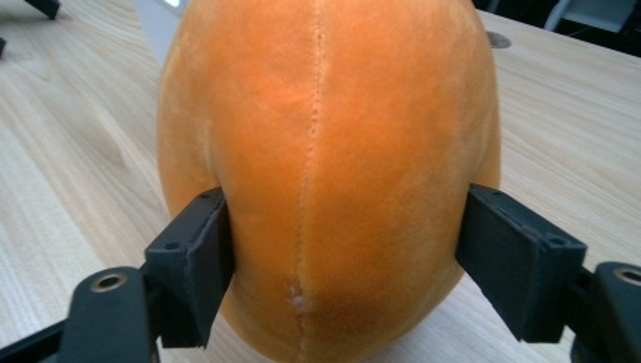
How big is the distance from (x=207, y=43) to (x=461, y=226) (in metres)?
0.079

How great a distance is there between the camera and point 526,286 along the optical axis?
0.223 feet

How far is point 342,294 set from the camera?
7.4cm

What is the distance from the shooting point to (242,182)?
0.072 metres

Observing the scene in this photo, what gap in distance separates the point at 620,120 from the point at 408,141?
12.65 inches

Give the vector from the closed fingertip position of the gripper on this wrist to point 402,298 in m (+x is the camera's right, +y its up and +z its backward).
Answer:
(0.012, -0.023, 0.031)

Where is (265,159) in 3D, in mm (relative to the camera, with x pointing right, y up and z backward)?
(-11, 4, -68)

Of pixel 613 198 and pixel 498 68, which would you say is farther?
pixel 498 68

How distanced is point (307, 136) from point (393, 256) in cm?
3.4

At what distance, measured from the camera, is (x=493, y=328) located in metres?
0.155

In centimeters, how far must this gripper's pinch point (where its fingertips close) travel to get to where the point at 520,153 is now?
19.4

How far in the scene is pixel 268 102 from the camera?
0.067 meters

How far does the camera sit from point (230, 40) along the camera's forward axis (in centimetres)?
7.0

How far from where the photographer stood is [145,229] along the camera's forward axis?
18.3cm

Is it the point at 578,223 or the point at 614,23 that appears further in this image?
the point at 614,23

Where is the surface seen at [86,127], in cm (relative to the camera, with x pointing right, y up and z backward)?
(-17.1, 3.9, -23.9)

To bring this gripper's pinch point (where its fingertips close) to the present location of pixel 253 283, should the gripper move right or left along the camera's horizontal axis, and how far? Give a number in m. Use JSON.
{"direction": "left", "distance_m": 0.025}

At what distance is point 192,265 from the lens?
0.063m

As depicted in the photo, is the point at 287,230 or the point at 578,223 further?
the point at 578,223

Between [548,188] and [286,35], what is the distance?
0.225 m

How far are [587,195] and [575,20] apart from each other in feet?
5.724

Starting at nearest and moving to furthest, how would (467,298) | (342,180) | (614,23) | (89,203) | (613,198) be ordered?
(342,180), (467,298), (89,203), (613,198), (614,23)

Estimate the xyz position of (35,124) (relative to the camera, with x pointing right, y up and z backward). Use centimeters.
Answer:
(-20.9, 4.1, -23.9)

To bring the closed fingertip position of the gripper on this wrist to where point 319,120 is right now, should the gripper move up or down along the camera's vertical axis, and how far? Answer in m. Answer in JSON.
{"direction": "up", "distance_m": 0.019}

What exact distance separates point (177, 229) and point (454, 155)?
64 millimetres

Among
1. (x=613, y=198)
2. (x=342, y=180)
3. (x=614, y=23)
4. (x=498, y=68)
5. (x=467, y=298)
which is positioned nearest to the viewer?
(x=342, y=180)

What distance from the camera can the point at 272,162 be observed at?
0.220 feet
